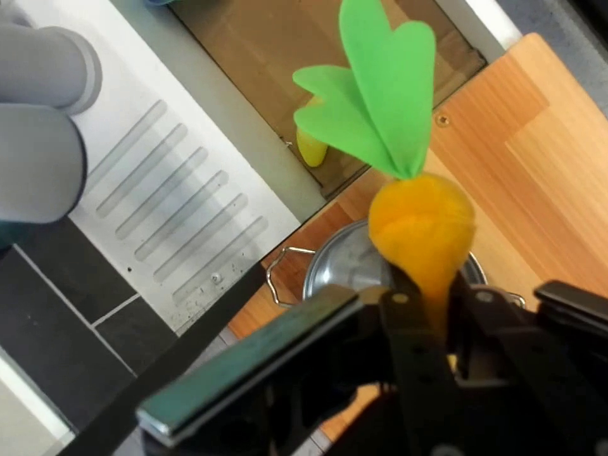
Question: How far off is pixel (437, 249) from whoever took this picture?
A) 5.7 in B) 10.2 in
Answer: A

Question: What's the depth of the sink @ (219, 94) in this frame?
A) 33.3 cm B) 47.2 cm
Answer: A

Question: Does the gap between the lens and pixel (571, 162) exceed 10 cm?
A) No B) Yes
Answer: B

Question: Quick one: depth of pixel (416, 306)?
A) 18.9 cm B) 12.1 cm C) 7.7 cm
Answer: B

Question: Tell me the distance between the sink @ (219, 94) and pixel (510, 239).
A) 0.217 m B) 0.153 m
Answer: A

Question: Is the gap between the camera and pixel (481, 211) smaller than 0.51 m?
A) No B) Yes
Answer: B

